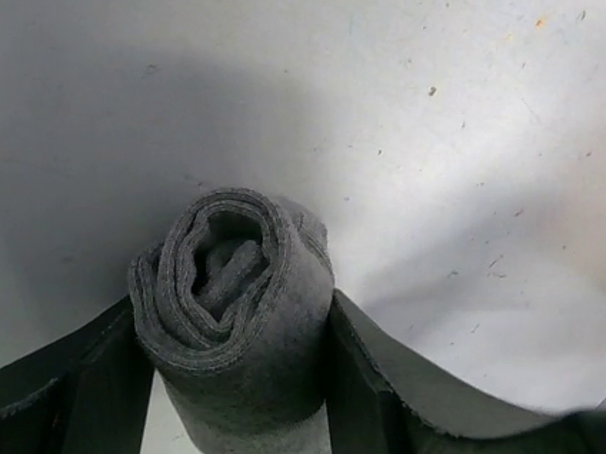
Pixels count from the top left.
[INFO] the grey sock at (240, 384) z-depth: 11.6 centimeters
[INFO] closer to camera (the spot at pixel (509, 373) vs the spot at pixel (256, 33)): the spot at pixel (256, 33)
[INFO] the spot at pixel (508, 12) depth (from camera): 16.6 centimeters
